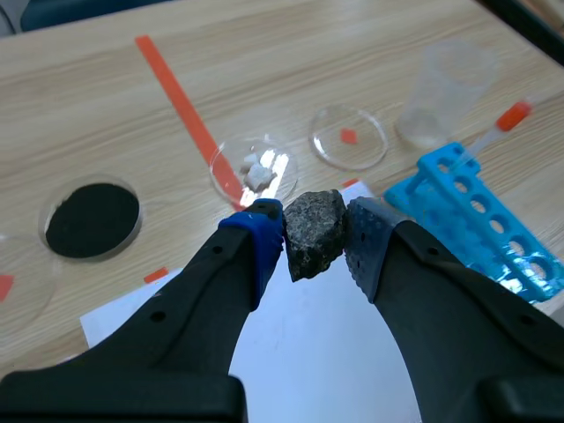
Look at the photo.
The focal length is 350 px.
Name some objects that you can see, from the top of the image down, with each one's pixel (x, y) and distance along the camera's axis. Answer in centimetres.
- clear plastic cup: [454, 75], 39.4 cm
- test tube: [517, 112], 23.5 cm
- orange tape strip: [347, 136], 41.1 cm
- clear petri dish: [347, 137], 40.9 cm
- orange tape strip: [206, 144], 38.3 cm
- white chunk: [250, 159], 36.4 cm
- clear petri dish: [226, 165], 37.1 cm
- white chunk: [258, 178], 35.3 cm
- blue test tube rack: [450, 202], 29.8 cm
- black powder: [95, 218], 32.4 cm
- clear petri dish: [28, 270], 29.8 cm
- orange tape strip: [152, 278], 30.7 cm
- orange tape strip: [6, 282], 29.1 cm
- white paper sheet: [315, 350], 29.0 cm

